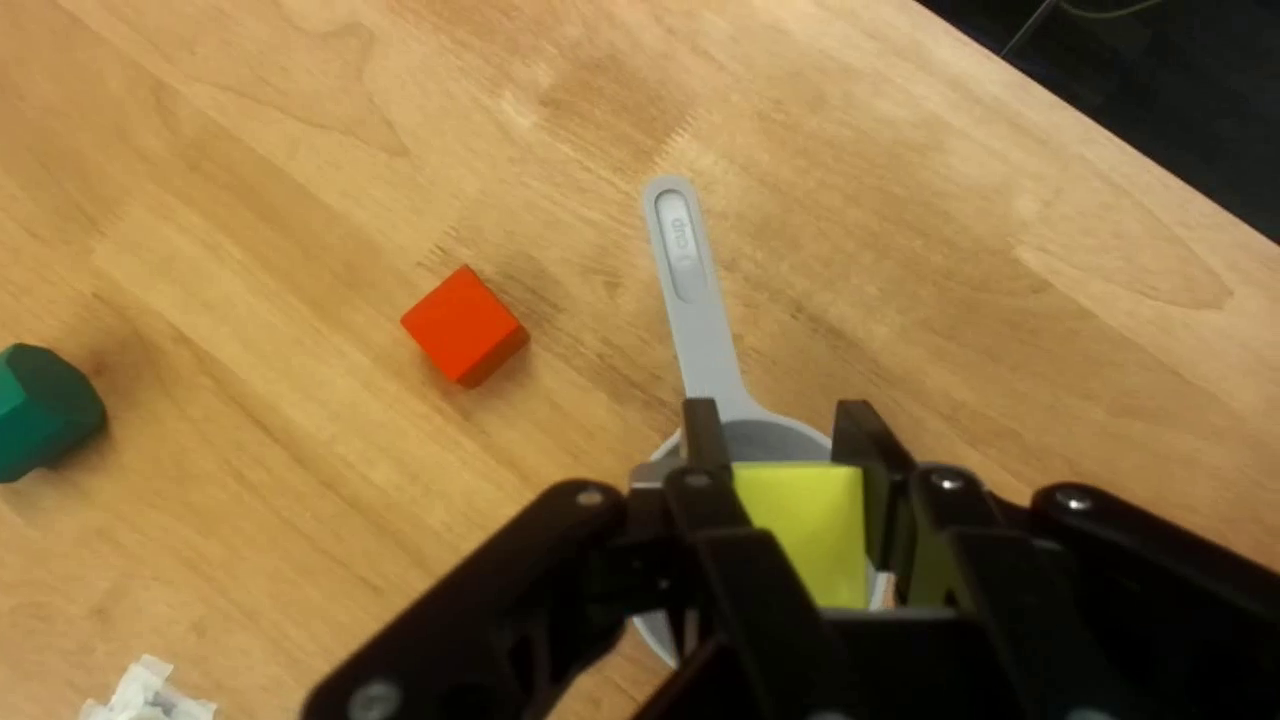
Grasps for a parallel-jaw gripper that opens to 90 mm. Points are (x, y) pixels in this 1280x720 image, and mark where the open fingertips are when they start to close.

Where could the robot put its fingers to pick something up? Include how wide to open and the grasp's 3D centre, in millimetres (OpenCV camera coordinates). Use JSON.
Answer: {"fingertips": [[418, 378], [524, 288]], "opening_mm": 55, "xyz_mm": [-68, -12, 292]}

